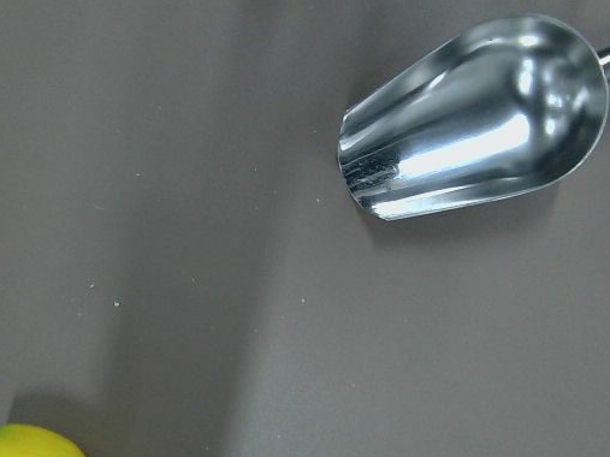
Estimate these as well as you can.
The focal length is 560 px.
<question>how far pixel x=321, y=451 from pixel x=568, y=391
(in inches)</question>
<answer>Approx. 6.1 in.</answer>
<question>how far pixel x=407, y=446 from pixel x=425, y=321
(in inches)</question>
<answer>Approx. 3.1 in.</answer>
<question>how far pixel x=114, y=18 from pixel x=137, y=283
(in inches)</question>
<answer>Approx. 6.6 in.</answer>
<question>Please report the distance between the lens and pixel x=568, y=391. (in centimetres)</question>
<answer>Approx. 33.5 cm.</answer>
